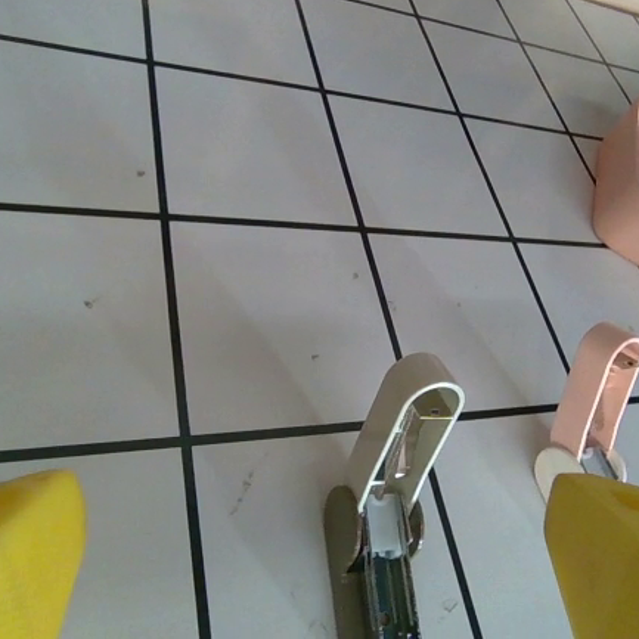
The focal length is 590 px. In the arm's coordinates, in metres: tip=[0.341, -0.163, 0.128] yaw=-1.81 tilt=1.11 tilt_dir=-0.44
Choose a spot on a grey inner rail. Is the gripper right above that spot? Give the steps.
Grey inner rail: pixel (387, 579)
Where the gripper would land: (172, 593)
Gap right in the picture ≈ 0.067 m
Gap up in the picture ≈ 0.006 m
Picture right, in the arm's axes = (cos(yaw), sin(yaw)) = (cos(-1.81), sin(-1.81)) = (-0.237, -0.972)
Picture up, in the arm's axes = (-sin(yaw), cos(yaw)) = (0.972, -0.237)
Move = gap right * picture right + gap up * picture up = 0.067 * (-0.237, -0.972) + 0.006 * (0.972, -0.237) = (-0.010, -0.067) m
Target = tip + move = (0.341, -0.163) + (-0.010, -0.067) = (0.331, -0.230) m
Length of the move = sqrt((-0.010)^2 + (-0.067)^2) = 0.068 m
Lined up (within 0.02 m)? 0.068 >= 0.02, so no
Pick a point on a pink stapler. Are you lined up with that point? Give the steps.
Pink stapler: pixel (598, 403)
Where the gripper would land: (172, 593)
Gap right in the picture ≈ 0.160 m
Gap up in the picture ≈ 0.074 m
Picture right, in the arm's axes = (cos(yaw), sin(yaw)) = (cos(-1.81), sin(-1.81)) = (-0.237, -0.972)
Picture up, in the arm's axes = (-sin(yaw), cos(yaw)) = (0.972, -0.237)
Move = gap right * picture right + gap up * picture up = 0.160 * (-0.237, -0.972) + 0.074 * (0.972, -0.237) = (0.034, -0.173) m
Target = tip + move = (0.341, -0.163) + (0.034, -0.173) = (0.375, -0.336) m
Length of the move = sqrt(0.034^2 + (-0.173)^2) = 0.176 m
Lined up (within 0.02 m)? 0.176 >= 0.02, so no
